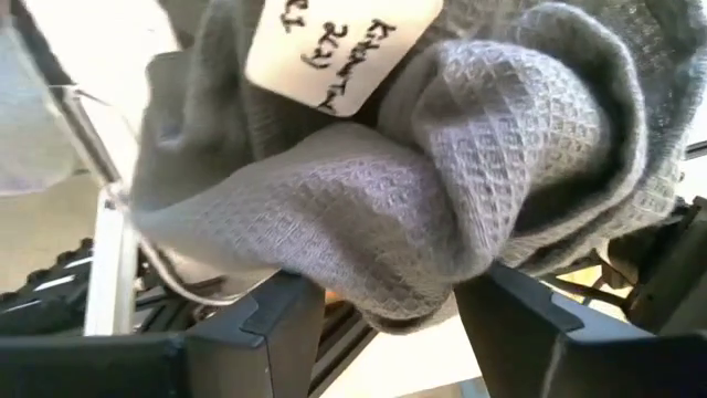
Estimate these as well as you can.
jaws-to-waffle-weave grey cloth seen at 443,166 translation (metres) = right: 0.007, up: 0.036, back: 0.023
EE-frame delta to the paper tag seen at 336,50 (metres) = left: 0.016, up: 0.059, back: 0.005
